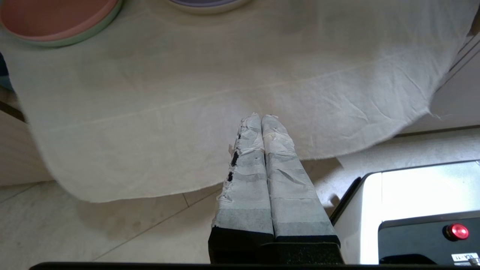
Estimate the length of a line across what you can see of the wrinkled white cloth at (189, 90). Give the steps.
Actual size ~ 67.7 cm
Edges: (27, 117), (460, 46)
Apparent size = sqrt((460 - 27)**2 + (117 - 46)**2) = 439 px
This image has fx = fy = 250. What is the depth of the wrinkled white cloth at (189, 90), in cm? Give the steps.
Distance = focal length * actual size / apparent size = 250 * 67.7 / 439 = 38.6 cm
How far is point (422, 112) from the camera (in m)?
0.43
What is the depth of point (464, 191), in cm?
43.0
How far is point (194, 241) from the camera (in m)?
0.69
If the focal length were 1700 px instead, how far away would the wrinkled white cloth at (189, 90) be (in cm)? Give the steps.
Distance = focal length * actual size / apparent size = 1700 * 67.7 / 439 = 262.2 cm
